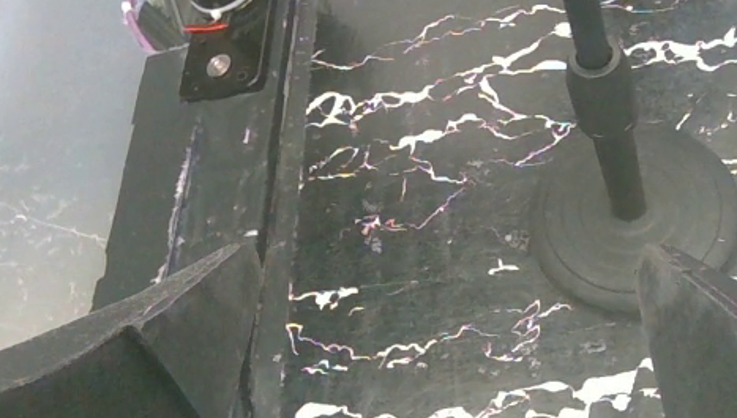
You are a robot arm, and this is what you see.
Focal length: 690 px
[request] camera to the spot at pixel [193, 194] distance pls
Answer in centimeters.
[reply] 48.9 centimeters
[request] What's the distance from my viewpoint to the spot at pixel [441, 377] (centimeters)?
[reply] 36.2 centimeters
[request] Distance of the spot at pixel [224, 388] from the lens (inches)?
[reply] 5.3 inches
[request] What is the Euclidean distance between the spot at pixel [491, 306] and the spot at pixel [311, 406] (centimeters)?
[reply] 11.3 centimeters
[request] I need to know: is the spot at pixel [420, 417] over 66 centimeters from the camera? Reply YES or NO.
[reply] NO
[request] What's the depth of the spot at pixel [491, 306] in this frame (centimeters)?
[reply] 36.6 centimeters
